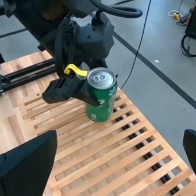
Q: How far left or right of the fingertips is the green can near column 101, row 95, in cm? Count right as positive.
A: -1.8
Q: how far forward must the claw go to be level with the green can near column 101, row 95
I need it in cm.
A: 24.3
